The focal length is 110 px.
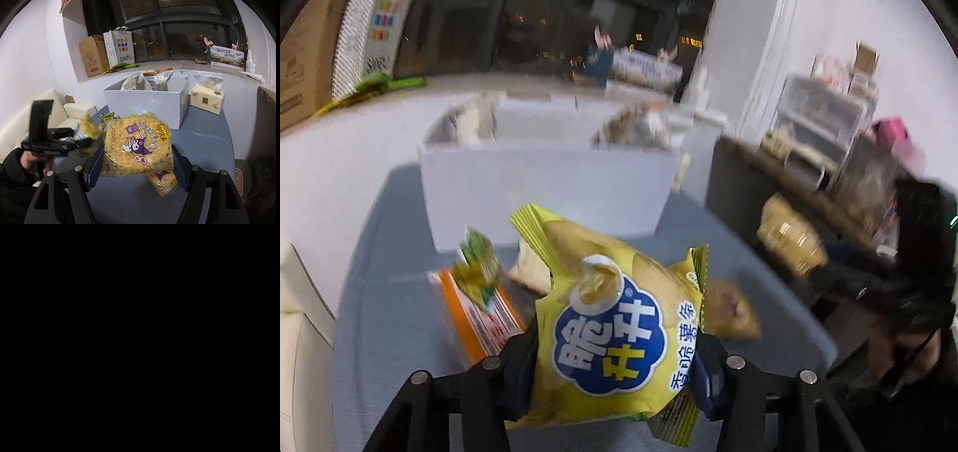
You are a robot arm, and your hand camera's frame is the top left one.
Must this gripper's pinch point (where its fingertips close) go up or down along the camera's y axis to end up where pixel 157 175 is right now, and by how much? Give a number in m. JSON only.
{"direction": "down", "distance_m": 0.071}

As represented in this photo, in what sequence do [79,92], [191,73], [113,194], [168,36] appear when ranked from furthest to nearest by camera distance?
[79,92] → [168,36] → [191,73] → [113,194]

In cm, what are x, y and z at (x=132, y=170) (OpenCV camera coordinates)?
(-0.3, 4.6, 8.7)

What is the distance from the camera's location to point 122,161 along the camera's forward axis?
9.1 cm

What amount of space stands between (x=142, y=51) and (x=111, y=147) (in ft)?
3.739

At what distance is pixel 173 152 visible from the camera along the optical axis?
0.090 metres

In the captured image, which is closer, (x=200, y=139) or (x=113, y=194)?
(x=113, y=194)

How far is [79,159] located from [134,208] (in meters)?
0.205

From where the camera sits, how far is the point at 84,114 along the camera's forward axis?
93.8 centimetres

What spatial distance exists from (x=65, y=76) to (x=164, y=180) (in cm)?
126.3

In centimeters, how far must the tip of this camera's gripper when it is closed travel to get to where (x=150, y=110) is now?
19.3

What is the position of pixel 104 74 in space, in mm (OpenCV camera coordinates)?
(-257, -363, 777)

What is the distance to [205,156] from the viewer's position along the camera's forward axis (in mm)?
201

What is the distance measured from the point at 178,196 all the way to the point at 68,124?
1193mm

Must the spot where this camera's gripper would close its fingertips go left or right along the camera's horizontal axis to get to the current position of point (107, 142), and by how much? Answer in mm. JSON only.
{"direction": "left", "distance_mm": 31}

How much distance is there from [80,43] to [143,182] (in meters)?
1.126

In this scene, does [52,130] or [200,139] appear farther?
[200,139]

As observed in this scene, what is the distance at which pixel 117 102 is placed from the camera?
366 mm

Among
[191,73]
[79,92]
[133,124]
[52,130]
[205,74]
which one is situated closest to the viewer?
[133,124]

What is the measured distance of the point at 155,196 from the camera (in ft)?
0.525

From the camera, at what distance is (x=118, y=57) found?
0.830 m

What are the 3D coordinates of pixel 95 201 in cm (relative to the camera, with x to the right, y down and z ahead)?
(-8.5, 17.3, 16.2)

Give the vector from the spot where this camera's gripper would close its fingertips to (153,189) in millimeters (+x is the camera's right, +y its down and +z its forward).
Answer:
(32, 102, 43)

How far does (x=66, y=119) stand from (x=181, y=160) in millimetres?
1396

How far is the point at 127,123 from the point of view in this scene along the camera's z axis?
0.382ft

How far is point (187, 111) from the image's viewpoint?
0.357 m

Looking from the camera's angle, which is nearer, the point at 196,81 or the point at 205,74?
the point at 205,74
